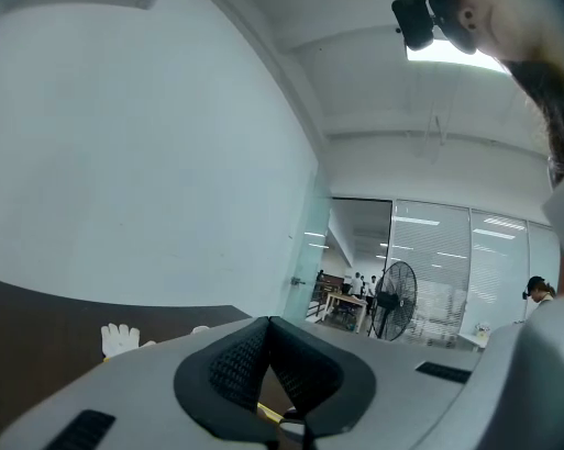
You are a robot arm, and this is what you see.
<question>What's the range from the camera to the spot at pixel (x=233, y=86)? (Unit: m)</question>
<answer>0.90 m</answer>
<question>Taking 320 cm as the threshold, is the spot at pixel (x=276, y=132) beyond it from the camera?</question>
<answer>no</answer>
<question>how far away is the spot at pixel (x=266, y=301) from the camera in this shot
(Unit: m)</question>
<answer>1.45 m</answer>
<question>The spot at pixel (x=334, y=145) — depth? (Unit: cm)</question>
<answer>319 cm</answer>
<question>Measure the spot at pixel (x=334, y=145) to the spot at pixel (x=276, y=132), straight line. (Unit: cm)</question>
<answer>228 cm</answer>
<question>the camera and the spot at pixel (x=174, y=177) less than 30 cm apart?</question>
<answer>no</answer>
